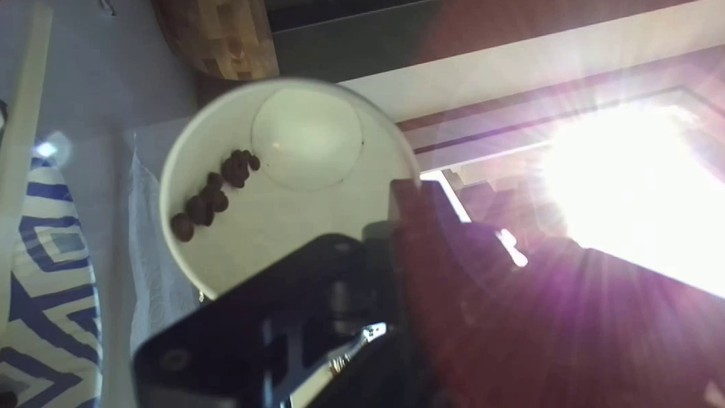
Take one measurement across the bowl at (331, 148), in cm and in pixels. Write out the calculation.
Real span: about 9.4 cm
Edge pixels: (166, 217), (393, 124)
Span in the image = sqrt((393 - 166)^2 + (217 - 124)^2) = 245 px
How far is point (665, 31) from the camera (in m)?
0.991
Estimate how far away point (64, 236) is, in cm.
21.0
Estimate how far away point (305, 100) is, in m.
0.217
